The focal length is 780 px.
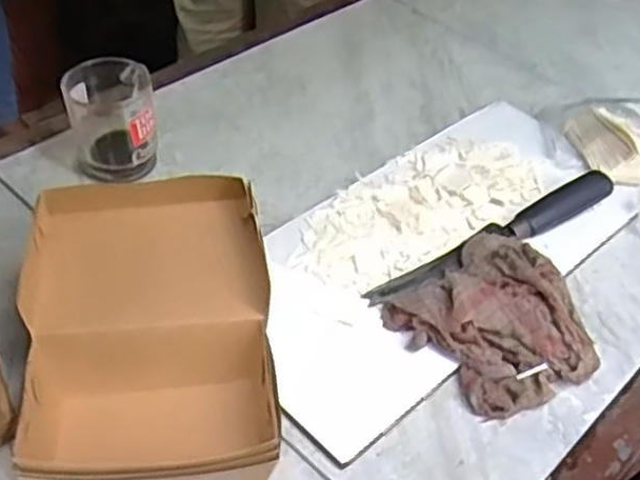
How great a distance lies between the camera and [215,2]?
108.3 centimetres

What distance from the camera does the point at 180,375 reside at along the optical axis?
494 mm

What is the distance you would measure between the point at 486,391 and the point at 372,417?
7.8 centimetres

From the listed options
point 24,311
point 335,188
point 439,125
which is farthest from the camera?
point 439,125

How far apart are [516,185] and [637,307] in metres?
0.142

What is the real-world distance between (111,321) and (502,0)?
0.639 m

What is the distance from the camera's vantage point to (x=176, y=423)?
48.6 cm

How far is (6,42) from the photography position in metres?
1.401

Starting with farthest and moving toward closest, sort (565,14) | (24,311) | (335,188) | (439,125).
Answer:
(565,14) > (439,125) > (335,188) > (24,311)

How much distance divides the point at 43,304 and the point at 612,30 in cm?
69.7

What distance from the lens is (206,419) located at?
0.487 m

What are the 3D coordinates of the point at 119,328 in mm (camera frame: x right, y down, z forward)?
(-123, 55, 484)

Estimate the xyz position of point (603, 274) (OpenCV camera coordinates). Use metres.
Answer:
(0.227, 0.027, 0.613)

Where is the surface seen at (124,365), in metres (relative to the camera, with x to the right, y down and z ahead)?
(-0.121, 0.078, 0.487)

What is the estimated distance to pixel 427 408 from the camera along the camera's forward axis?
1.684 feet

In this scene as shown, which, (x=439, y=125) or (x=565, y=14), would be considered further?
(x=565, y=14)

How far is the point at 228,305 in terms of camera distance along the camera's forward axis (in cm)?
48.8

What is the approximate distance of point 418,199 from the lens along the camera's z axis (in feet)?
2.070

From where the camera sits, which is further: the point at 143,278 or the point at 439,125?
the point at 439,125

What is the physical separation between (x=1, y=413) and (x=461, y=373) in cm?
28.5

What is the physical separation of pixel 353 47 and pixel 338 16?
0.054 m

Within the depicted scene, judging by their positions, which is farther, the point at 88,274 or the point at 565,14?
the point at 565,14

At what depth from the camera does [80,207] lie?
20.11 inches
